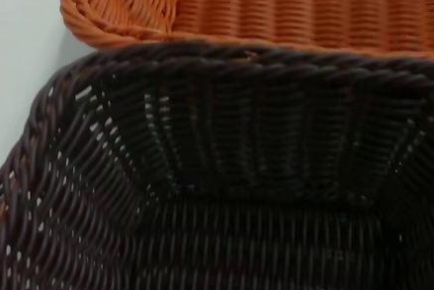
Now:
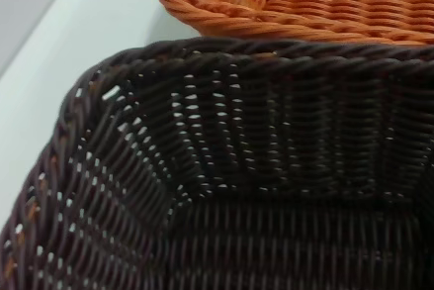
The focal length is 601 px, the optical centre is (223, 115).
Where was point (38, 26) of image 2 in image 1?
out of view
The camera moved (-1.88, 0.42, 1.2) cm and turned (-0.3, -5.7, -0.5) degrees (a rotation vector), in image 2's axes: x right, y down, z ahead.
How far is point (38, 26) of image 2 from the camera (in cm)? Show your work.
Match in image 1: out of view, so can't triangulate
Estimated depth ≈ 44.5 cm
